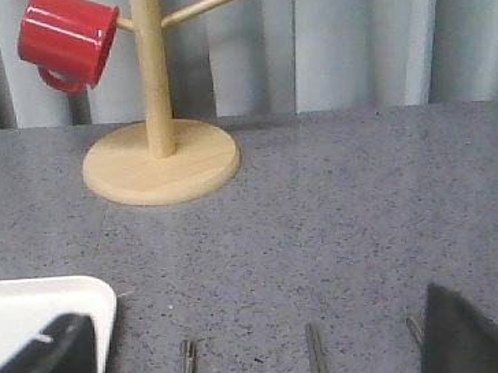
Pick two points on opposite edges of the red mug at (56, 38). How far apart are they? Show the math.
Actual size ≈ 7.0 cm
Edge pixels: (20, 28), (107, 54)
Apparent size = √((107 − 20)² + (54 − 28)²) = 91 px
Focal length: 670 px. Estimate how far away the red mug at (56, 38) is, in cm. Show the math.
Distance from the camera = focal length × actual size ÷ apparent size = 670 × 7.0 ÷ 91 = 51.5 cm
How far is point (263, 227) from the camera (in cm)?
55.2
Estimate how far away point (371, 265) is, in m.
0.505
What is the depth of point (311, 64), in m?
0.712
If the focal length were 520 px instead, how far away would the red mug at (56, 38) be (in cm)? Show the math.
Distance from the camera = focal length × actual size ÷ apparent size = 520 × 7.0 ÷ 91 = 40.0 cm
